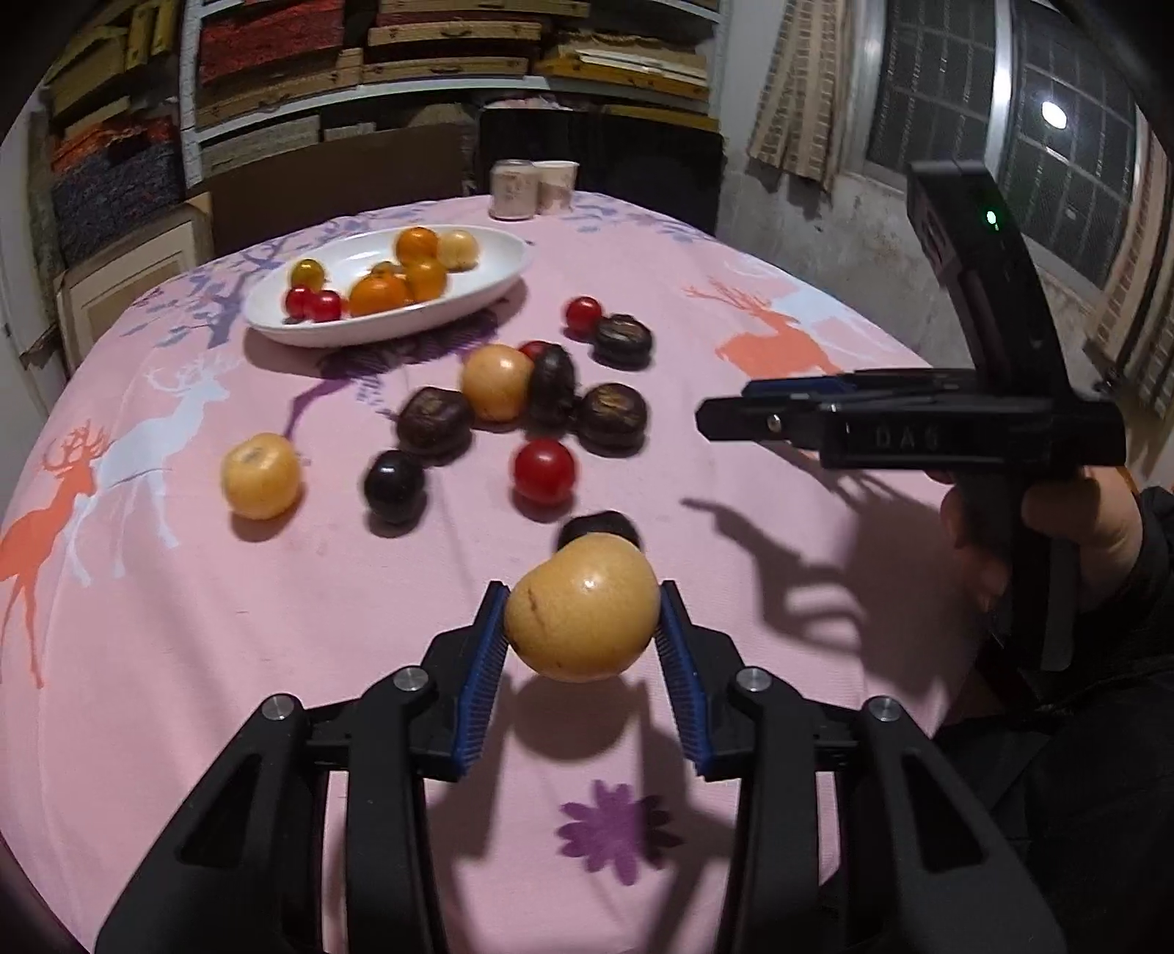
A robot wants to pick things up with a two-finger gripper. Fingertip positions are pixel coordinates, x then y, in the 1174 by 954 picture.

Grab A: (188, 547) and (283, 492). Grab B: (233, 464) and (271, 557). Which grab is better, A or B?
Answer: B

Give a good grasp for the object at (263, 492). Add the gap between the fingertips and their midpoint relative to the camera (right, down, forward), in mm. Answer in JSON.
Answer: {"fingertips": [[221, 520], [320, 466]], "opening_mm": 60, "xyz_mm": [-151, 4, 181]}

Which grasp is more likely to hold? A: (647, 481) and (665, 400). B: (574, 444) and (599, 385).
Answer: B

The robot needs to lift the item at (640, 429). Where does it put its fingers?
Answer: [[559, 435], [580, 383]]

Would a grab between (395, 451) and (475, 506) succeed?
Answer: No

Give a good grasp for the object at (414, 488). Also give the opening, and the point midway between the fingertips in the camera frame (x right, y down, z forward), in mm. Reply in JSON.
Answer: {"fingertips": [[344, 517], [453, 484]], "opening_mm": 52, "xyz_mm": [-81, 8, 190]}

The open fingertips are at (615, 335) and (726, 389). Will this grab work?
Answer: No

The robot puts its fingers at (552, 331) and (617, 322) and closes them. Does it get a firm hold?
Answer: Yes

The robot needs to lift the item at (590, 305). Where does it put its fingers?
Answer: [[558, 316], [660, 360]]

